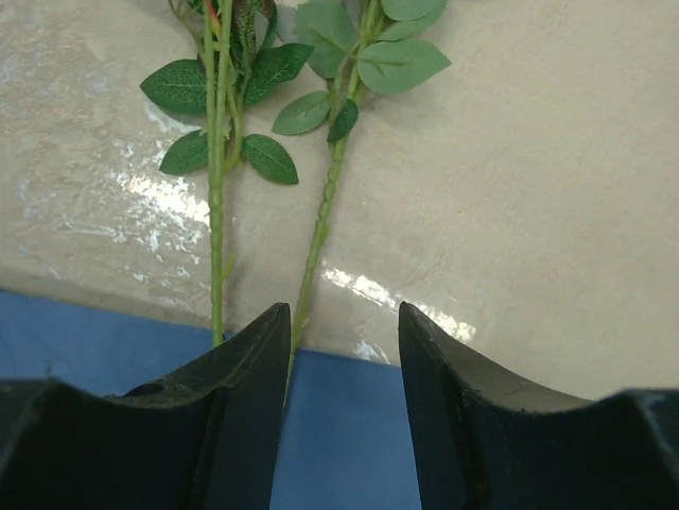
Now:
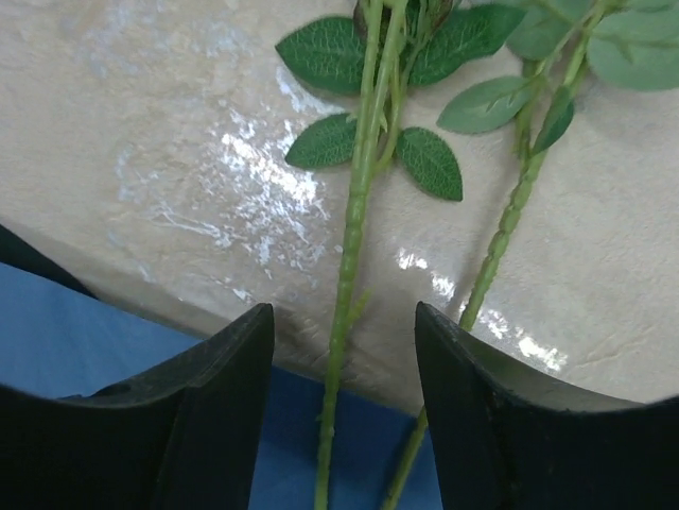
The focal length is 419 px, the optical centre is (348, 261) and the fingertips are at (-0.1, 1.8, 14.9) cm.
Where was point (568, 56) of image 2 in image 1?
[348, 75]
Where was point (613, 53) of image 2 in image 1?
[373, 70]
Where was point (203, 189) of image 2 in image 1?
[96, 200]
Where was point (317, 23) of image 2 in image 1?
[170, 66]
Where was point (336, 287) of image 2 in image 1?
[210, 258]
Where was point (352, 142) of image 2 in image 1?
[207, 150]
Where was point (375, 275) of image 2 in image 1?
[241, 246]
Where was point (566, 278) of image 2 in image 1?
[382, 229]
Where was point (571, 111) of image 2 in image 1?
[356, 112]
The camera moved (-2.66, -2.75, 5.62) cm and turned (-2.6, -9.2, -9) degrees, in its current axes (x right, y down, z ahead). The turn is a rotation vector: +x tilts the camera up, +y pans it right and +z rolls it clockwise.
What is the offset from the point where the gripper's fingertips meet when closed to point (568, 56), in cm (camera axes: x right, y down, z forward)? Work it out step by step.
Same point in image 1: (348, 75)
Lens distortion: small
Without the rotation = (348, 75) rotated by (2.6, 9.2, 9) degrees = (448, 56)
Disparity in x = 448 - 568 = -120 px
Pixels from centre = 448 - 348 = 100 px
Depth = (focal length * move right - pixels from centre * move ahead) / disparity = (419 * (-2.66) - 100 * 5.62) / (-120) = (-1114.54 - 562) / (-120) = -1676.54 / (-120) = 14.0 cm
Right of the camera = (x - centre x) * depth / focal length = (568 - 348) * 14.0 / 419 = 7.4 cm
Down from the camera = (y - centre y) * depth / focal length = (56 - 261) * 14.0 / 419 = -6.8 cm
From the fingertips = (right, down, depth) - fingertips = (7.4, -6.8, 14.0) - (-0.1, 1.8, 14.9) = (7.5, -8.6, -0.9) cm
Would the fingertips close on that exact spot? no
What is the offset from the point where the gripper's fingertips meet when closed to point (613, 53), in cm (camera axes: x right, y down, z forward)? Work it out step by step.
Same point in image 1: (373, 70)
Lens distortion: small
Without the rotation = (373, 70) rotated by (2.6, 9.2, 9) degrees = (476, 53)
Disparity in x = 476 - 613 = -137 px
Pixels from centre = 476 - 348 = 128 px
Depth = (focal length * move right - pixels from centre * move ahead) / disparity = (419 * (-2.66) - 128 * 5.62) / (-137) = (-1114.54 - 719.36) / (-137) = -1833.9 / (-137) = 13.4 cm
Right of the camera ≈ 8.6 cm
Down from the camera ≈ -6.8 cm
From the fingertips = (right, down, depth) - fingertips = (8.6, -6.8, 13.4) - (-0.1, 1.8, 14.9) = (8.7, -8.6, -1.5) cm
Would the fingertips close on that exact spot? no
